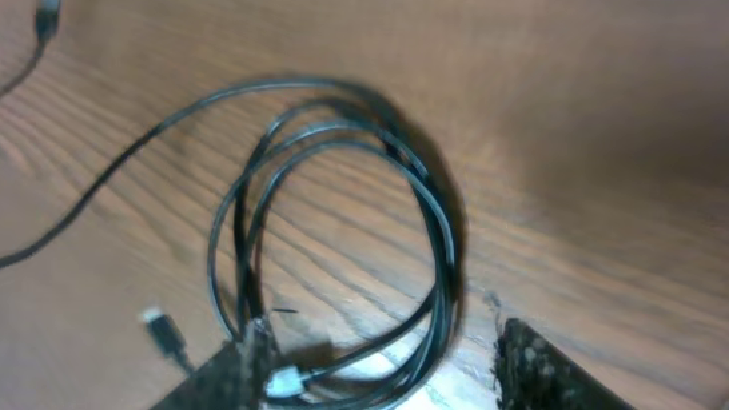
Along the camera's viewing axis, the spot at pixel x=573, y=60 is 18.5 cm out.
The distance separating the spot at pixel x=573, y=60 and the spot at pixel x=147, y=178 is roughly 25.6 cm.
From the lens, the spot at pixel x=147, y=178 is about 28.4 cm away.
